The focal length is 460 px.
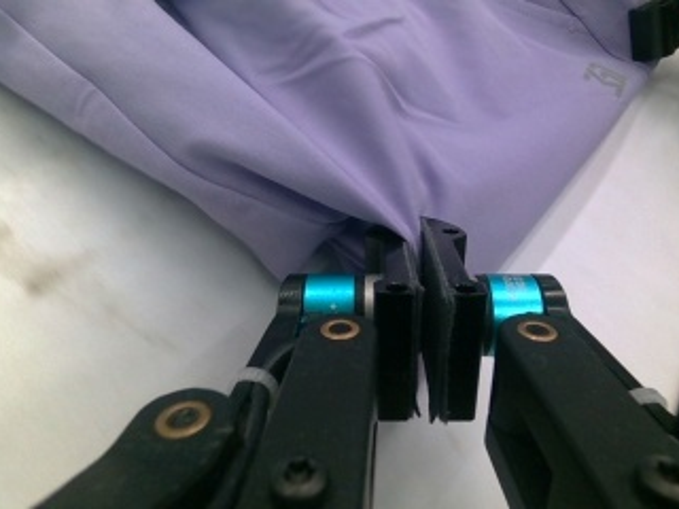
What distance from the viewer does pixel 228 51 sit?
14.3 cm

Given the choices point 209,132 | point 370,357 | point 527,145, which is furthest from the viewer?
point 527,145

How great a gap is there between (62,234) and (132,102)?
0.039 metres

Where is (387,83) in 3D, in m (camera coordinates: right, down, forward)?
(0.015, -0.054, 0.144)

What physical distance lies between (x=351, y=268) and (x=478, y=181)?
52mm

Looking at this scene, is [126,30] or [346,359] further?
[126,30]

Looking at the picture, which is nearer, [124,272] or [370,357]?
[370,357]

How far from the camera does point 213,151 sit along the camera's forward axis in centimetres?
10.2

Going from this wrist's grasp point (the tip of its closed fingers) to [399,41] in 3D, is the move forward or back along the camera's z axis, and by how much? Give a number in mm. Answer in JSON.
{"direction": "forward", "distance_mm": 51}

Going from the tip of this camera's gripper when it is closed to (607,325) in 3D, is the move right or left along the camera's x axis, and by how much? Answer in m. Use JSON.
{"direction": "right", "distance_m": 0.065}

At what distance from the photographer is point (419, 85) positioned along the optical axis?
159 mm

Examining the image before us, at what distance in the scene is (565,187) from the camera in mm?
163

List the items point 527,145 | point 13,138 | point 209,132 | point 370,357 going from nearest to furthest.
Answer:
point 370,357 → point 209,132 → point 13,138 → point 527,145

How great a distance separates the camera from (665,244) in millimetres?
158

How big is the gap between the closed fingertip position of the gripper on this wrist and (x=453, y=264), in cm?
2.7

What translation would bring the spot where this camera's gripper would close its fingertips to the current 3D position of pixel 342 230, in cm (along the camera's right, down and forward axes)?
(-1.7, -0.8, -0.6)

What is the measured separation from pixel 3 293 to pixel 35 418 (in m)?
0.031

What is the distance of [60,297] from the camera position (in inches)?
4.42

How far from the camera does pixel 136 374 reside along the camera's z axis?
0.350ft

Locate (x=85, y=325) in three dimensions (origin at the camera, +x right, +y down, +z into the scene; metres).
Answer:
(-0.058, 0.016, 0.110)

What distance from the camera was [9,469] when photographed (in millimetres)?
94

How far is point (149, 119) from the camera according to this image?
0.352 ft

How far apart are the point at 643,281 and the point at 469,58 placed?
10.4 cm

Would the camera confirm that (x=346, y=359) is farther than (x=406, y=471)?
No

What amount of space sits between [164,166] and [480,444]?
3.94 inches

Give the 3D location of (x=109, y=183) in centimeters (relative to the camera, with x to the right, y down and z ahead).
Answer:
(-6.3, -1.9, 13.0)

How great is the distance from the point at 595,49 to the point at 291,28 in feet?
0.503
